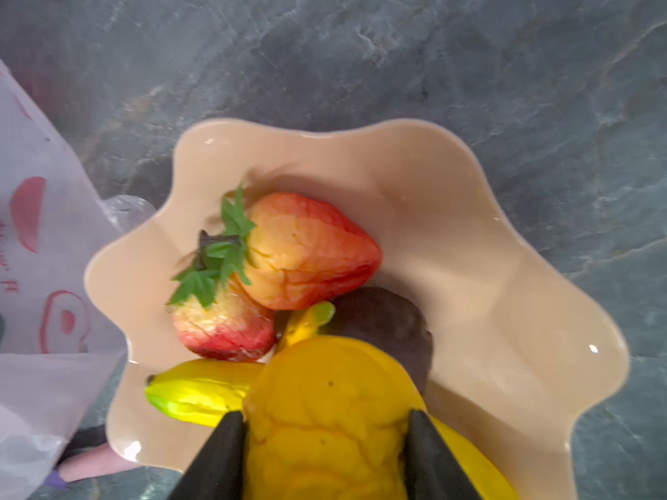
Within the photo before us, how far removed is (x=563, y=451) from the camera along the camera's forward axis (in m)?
0.160

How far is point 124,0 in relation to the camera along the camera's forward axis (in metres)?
0.207

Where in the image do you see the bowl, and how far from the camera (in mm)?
(485, 284), 170 mm

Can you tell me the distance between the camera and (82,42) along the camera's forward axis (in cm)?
22.0

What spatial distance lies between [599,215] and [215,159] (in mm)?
191

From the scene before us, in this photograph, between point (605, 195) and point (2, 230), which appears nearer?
point (605, 195)

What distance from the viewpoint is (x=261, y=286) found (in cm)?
16.5

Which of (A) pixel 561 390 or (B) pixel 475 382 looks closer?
(A) pixel 561 390

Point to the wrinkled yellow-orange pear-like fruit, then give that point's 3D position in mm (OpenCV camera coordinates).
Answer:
(320, 476), at (-3, 45, 78)

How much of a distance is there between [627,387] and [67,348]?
398 millimetres

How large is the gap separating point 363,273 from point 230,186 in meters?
0.077

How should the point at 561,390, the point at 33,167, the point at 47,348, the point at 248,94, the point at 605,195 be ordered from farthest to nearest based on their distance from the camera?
the point at 47,348 > the point at 33,167 > the point at 248,94 > the point at 605,195 > the point at 561,390

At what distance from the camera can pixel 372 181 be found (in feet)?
0.539

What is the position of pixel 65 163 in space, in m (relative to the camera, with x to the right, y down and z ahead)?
(-0.197, -0.059, 0.248)

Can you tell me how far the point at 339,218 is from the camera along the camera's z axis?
17.0cm

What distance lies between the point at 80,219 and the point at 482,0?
29.2cm

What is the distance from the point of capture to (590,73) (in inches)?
6.54

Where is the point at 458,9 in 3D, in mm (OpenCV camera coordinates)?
(61, -112, 171)

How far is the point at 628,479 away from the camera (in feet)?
0.702
